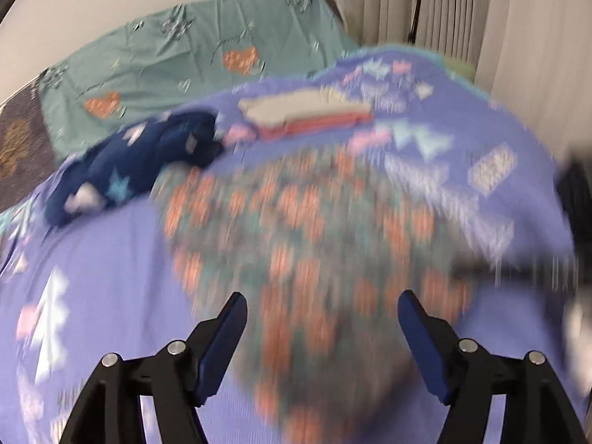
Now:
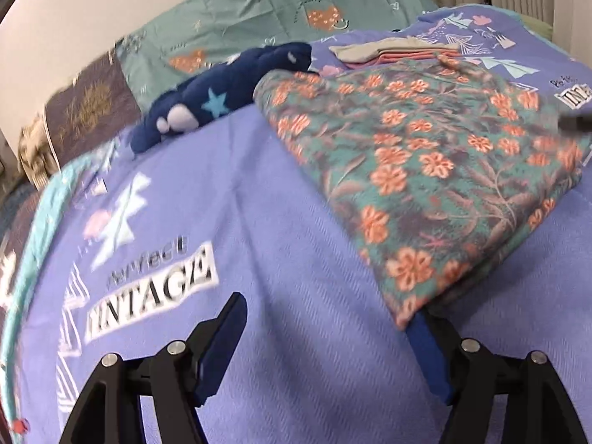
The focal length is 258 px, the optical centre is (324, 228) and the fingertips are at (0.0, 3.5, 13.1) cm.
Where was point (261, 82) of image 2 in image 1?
[156, 187]
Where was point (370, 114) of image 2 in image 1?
[260, 254]
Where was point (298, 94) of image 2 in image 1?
[191, 212]
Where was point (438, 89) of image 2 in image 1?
[330, 211]
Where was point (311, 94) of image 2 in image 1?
[202, 216]
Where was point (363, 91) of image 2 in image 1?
[254, 211]
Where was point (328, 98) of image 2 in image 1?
[220, 222]
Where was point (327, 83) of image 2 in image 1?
[220, 192]
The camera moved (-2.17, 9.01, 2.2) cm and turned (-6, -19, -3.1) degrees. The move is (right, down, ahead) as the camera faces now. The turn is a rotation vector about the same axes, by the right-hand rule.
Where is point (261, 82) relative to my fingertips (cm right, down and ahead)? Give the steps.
Match in image 1: (156, 187)
Lens distortion: too large to triangulate
Depth by eye ~ 26.9 cm
Right of the camera ~ -7.6 cm
Down from the camera ~ -17.6 cm
Offset = (right, down, depth) - fingertips = (-7.6, -17.6, 26.9) - (0.0, 3.5, 13.1) = (-7.6, -21.1, 13.8) cm
Between the fingers? no
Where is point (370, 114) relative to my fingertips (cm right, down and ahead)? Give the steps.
Match in image 1: (260, 254)
Lens distortion: too large to triangulate
Depth by eye ~ 18.9 cm
Right of the camera ~ 3.7 cm
Down from the camera ~ -9.1 cm
Offset = (right, down, depth) - fingertips = (3.7, -9.1, 18.9) - (0.0, 3.5, 13.1) = (3.7, -12.6, 5.8) cm
Between the fingers? no
